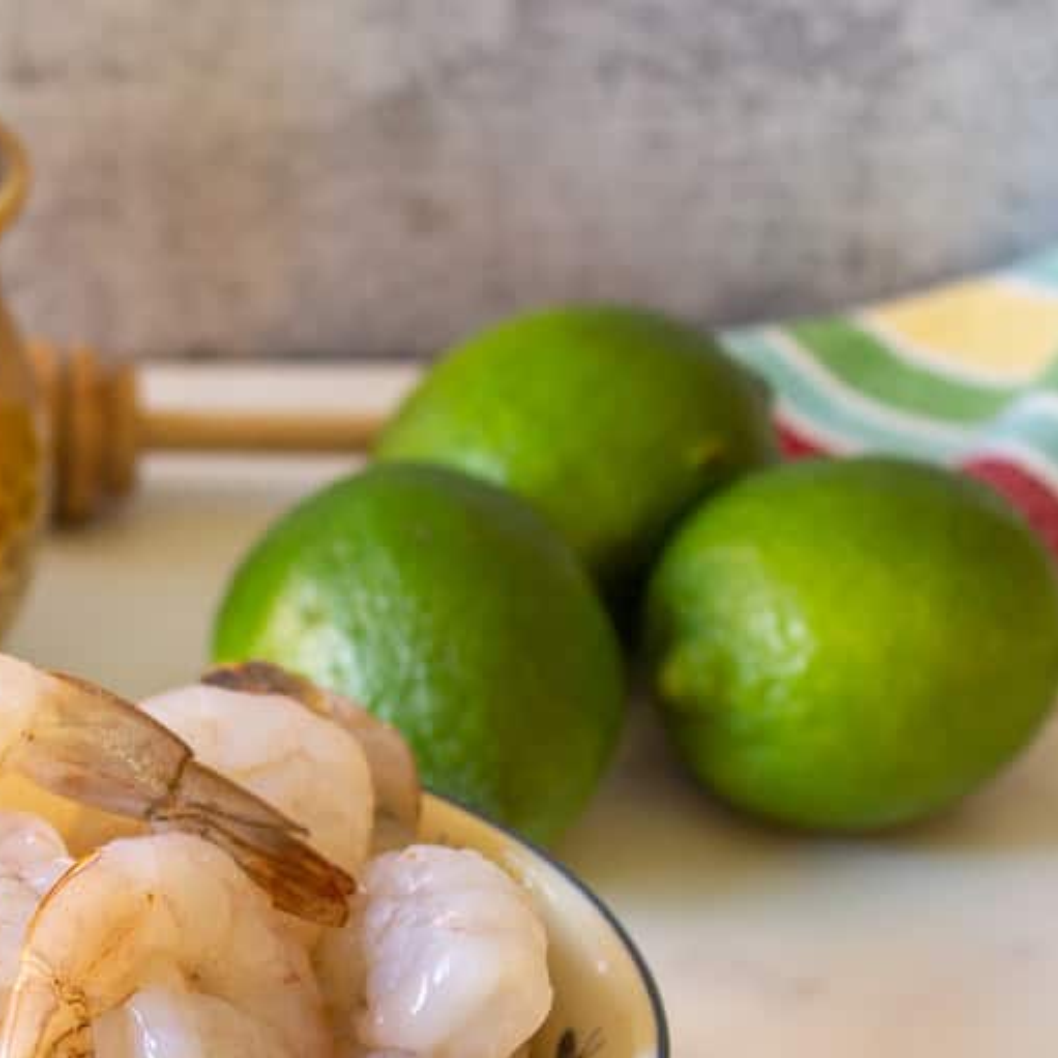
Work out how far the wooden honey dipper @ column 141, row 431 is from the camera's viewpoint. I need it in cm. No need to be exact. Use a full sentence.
The wooden honey dipper @ column 141, row 431 appears at a camera distance of 70 cm.
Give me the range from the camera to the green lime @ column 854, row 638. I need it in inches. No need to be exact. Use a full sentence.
The distance from the camera to the green lime @ column 854, row 638 is 23 in.
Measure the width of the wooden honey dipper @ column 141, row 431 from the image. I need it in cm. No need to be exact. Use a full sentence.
The real width of the wooden honey dipper @ column 141, row 431 is roughly 2 cm.
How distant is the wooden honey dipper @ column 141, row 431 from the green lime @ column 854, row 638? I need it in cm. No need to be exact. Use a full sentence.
In the real scene, the green lime @ column 854, row 638 and the wooden honey dipper @ column 141, row 431 are separated by 15 cm, point to point.
